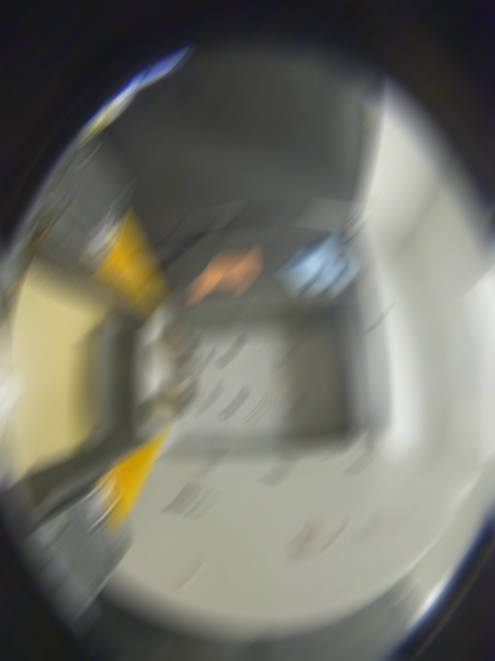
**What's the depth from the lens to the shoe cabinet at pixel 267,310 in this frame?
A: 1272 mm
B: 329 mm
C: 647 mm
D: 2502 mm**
C: 647 mm

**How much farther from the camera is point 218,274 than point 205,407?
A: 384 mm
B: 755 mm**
A: 384 mm

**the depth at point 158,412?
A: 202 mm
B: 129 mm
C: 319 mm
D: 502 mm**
D: 502 mm

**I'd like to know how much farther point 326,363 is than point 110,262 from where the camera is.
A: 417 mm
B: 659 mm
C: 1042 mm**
B: 659 mm

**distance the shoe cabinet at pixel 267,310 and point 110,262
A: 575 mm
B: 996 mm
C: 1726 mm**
A: 575 mm

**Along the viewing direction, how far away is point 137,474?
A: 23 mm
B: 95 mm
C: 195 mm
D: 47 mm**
B: 95 mm

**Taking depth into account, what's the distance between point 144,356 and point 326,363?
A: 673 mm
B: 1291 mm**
A: 673 mm

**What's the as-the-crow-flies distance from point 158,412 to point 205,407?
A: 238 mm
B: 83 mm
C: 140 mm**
A: 238 mm

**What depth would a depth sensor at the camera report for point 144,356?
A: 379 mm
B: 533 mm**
B: 533 mm

